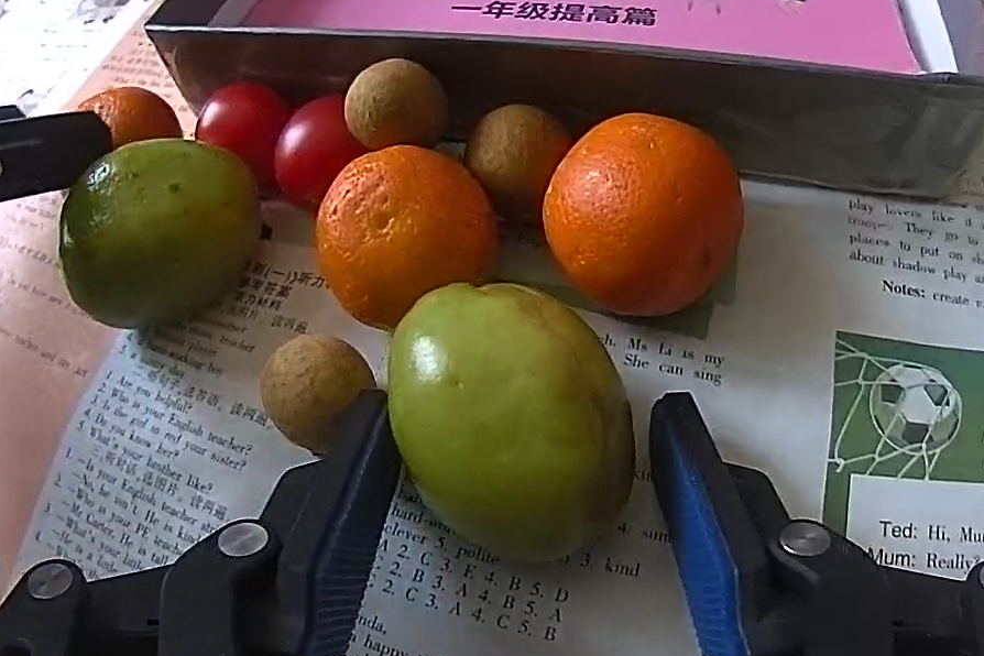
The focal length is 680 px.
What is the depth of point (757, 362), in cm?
13.3
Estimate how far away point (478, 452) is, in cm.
9.5
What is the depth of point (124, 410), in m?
0.139
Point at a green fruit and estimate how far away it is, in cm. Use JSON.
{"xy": [504, 396], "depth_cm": 9.7}
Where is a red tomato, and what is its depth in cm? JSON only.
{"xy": [242, 119], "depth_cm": 16.2}
